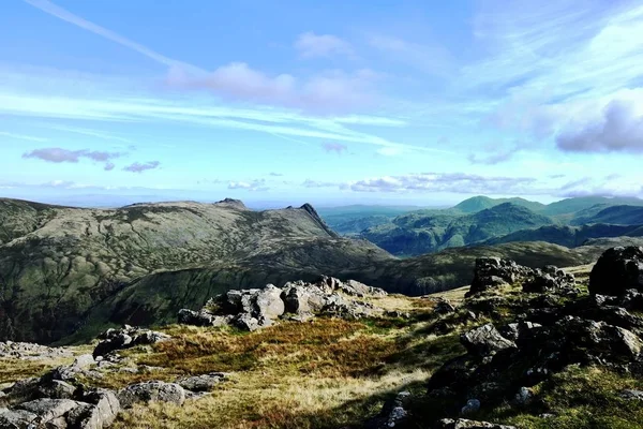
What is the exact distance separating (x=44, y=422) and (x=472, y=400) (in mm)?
19063

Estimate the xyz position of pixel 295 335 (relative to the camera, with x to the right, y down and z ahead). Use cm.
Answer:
(-298, 1368, 4781)

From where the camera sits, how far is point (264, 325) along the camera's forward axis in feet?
180

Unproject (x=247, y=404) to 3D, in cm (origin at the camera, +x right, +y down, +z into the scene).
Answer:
(-423, 1080, 2392)

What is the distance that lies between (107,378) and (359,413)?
67.7 ft

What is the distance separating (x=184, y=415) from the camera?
2234 centimetres

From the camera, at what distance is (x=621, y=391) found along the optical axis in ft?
47.8

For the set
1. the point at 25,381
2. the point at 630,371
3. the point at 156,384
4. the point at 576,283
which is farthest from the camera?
the point at 576,283

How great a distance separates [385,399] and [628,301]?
1560 cm

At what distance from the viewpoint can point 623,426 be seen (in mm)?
12578

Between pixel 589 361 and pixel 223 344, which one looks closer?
pixel 589 361

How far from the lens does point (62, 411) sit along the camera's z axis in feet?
67.5

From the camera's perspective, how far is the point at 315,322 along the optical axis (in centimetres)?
5650

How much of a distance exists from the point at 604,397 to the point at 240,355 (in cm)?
3148

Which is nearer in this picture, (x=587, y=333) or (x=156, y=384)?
(x=587, y=333)

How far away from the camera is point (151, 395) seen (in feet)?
79.8

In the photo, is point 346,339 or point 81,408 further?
point 346,339

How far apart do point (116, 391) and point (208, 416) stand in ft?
23.0

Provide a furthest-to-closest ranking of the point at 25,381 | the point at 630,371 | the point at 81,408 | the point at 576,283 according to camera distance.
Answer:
the point at 576,283 > the point at 25,381 > the point at 81,408 > the point at 630,371

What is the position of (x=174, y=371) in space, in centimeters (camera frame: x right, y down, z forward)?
(-1204, 1283, 3444)

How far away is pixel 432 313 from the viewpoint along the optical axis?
53.7 metres

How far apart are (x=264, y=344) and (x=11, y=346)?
4788cm

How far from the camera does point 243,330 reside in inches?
2066
